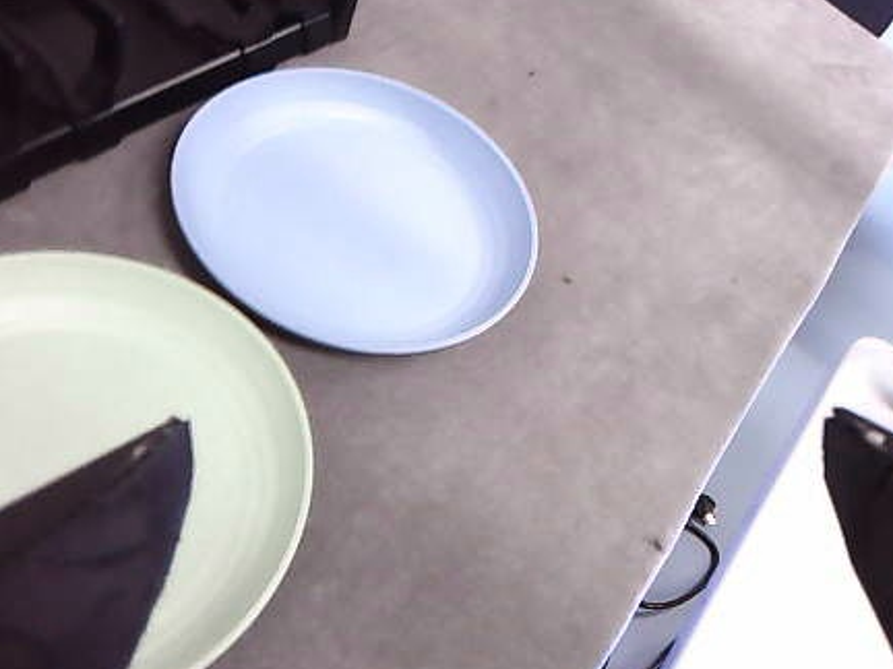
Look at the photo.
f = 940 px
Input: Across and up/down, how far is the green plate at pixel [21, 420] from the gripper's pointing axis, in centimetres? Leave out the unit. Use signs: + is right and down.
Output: -20.3, 13.0
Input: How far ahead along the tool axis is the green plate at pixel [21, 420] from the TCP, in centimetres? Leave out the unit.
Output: 22.9
